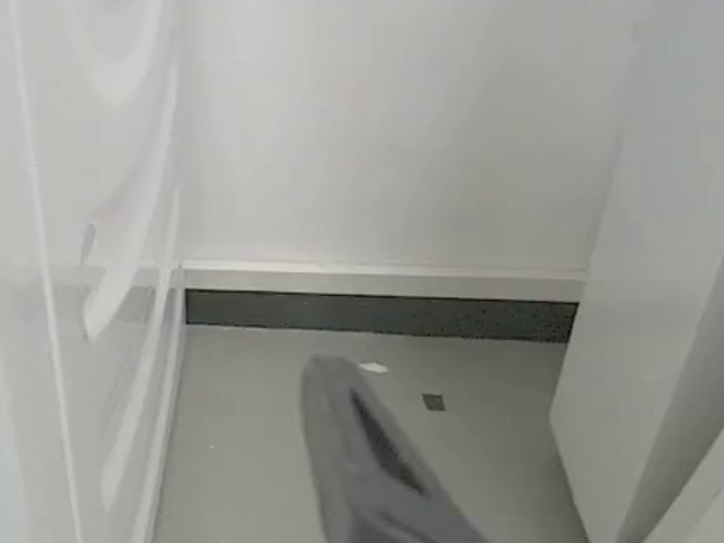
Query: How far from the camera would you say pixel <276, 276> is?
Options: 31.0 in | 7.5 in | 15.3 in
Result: 31.0 in
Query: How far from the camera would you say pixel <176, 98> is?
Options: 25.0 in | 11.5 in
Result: 25.0 in
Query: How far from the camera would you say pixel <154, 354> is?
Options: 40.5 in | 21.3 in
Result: 21.3 in
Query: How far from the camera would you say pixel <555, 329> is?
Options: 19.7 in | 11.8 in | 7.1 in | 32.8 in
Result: 32.8 in
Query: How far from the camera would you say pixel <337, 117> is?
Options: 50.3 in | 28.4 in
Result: 28.4 in
